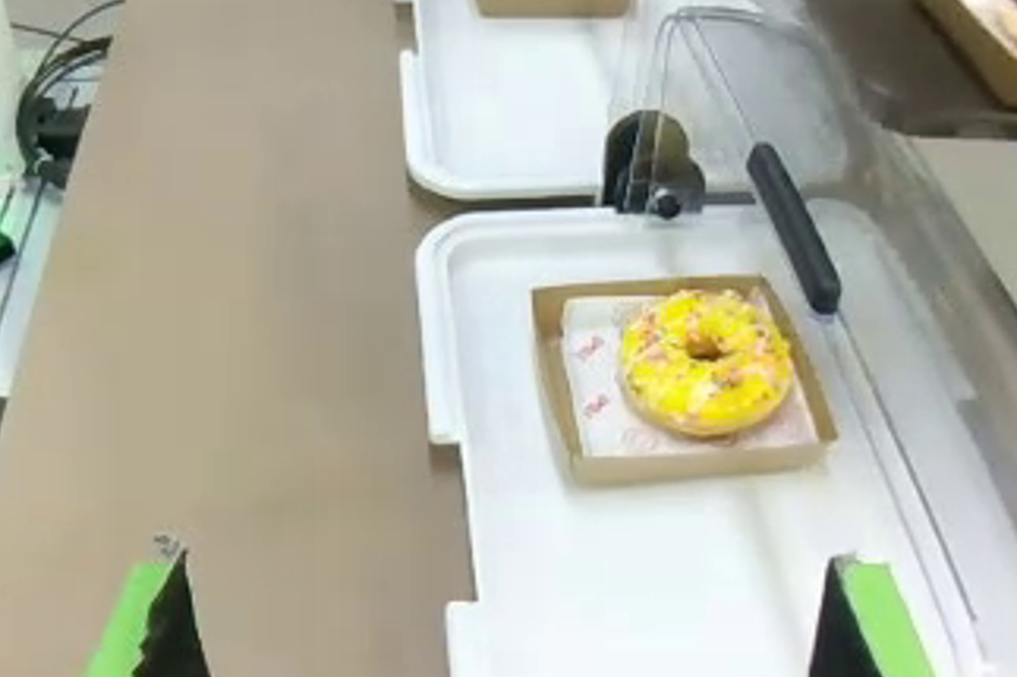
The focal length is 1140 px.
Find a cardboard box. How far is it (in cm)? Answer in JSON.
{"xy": [710, 461], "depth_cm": 57.0}
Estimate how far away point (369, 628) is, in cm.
51.6
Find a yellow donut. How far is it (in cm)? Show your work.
Position in the image: (710, 373)
Endpoints: (621, 363), (791, 363)
Apparent size = 791 − 621 = 170 px
Actual size ≈ 9.3 cm
Depth = focal length × actual size ÷ apparent size = 1140 × 9.3 ÷ 170 = 62.4 cm
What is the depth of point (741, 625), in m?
0.508
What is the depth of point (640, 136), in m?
0.685
